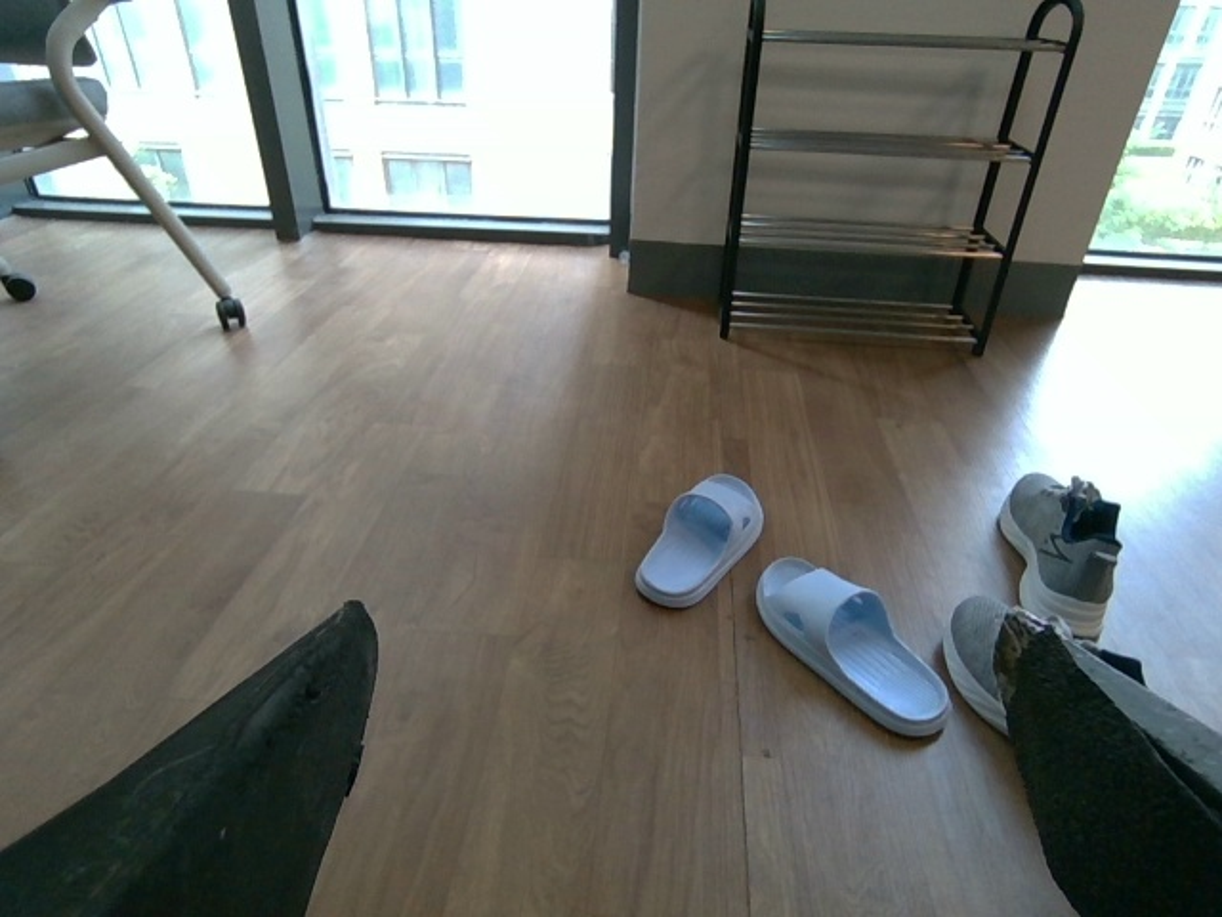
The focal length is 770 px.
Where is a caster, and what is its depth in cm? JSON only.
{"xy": [231, 312], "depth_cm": 149.6}
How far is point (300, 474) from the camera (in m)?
1.03
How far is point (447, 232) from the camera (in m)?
1.99
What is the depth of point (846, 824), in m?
0.60
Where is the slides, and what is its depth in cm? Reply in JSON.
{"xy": [699, 539], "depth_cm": 85.4}
